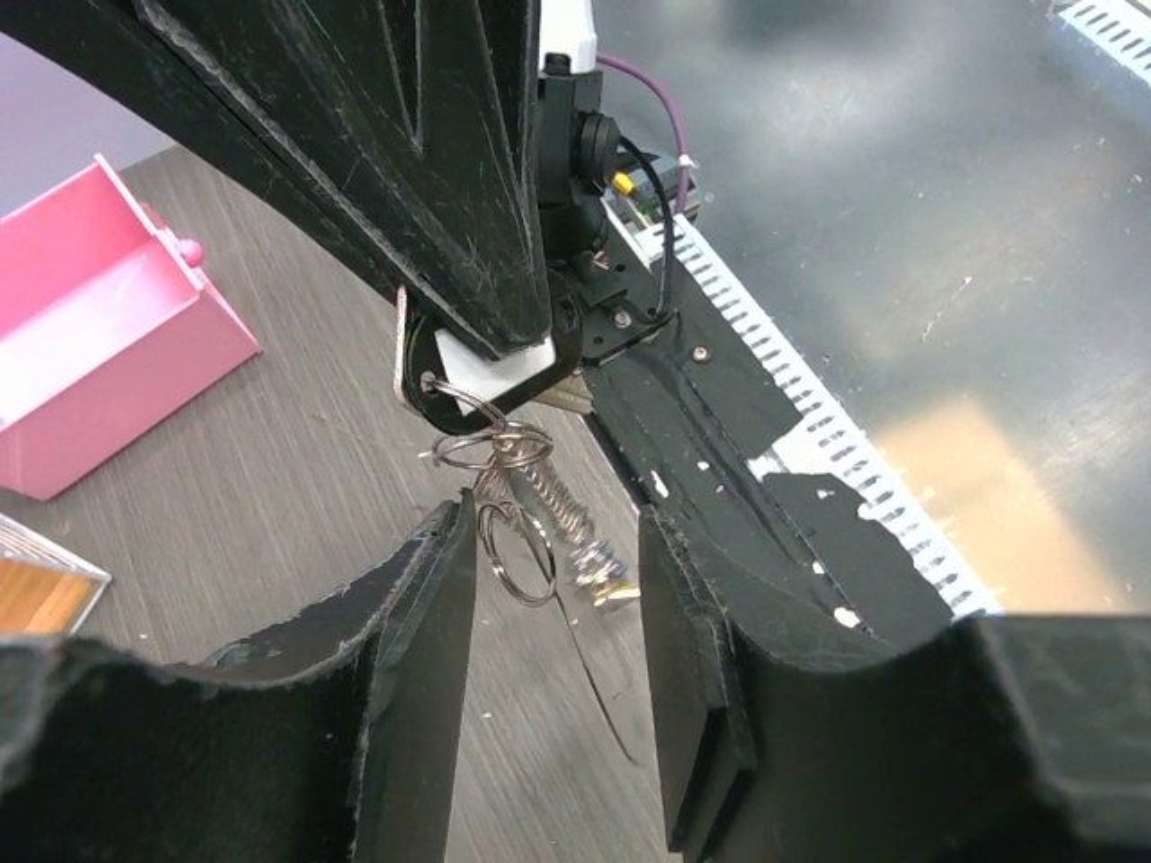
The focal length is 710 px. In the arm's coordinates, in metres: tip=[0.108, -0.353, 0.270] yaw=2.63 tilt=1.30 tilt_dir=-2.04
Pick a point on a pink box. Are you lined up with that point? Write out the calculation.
Pink box: pixel (98, 382)
Going straight down, the gripper lands at: (625, 660)
Error right in the picture ~ -0.299 m
Error up in the picture ~ 0.151 m
Picture right, in the arm's axes = (cos(yaw), sin(yaw)) = (cos(2.63), sin(2.63)) = (-0.872, 0.490)
Picture up, in the arm's axes = (-sin(yaw), cos(yaw)) = (-0.490, -0.872)
Move = error right * picture right + error up * picture up = -0.299 * (-0.872, 0.490) + 0.151 * (-0.490, -0.872) = (0.187, -0.278) m
New position = tip + move = (0.108, -0.353) + (0.187, -0.278) = (0.295, -0.631) m
Length of the move = sqrt(0.187**2 + (-0.278)**2) = 0.335 m
Lined up (within 0.02 m)? 0.335 >= 0.02, so no
